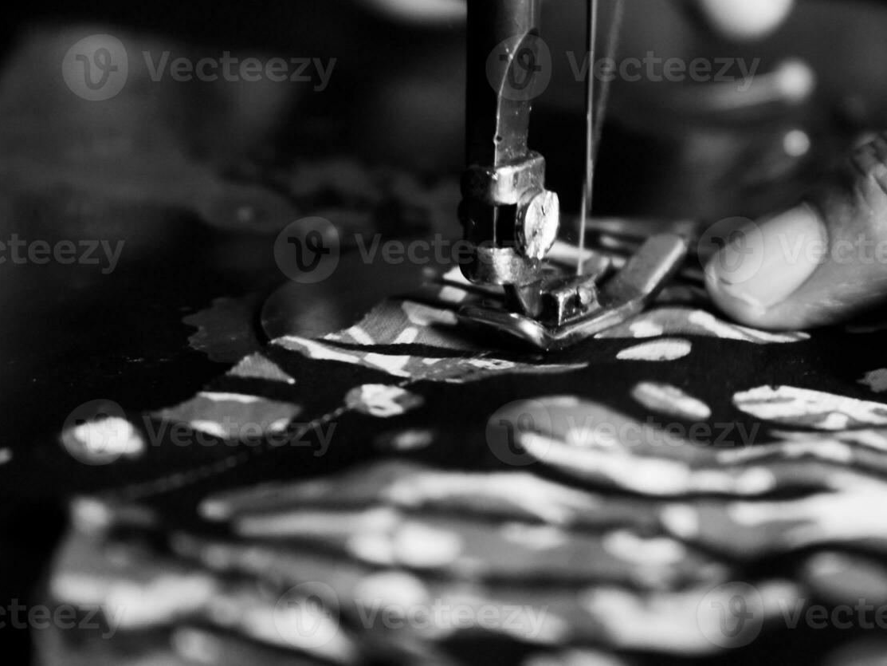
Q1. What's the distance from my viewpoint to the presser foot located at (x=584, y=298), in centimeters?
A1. 18.0 cm

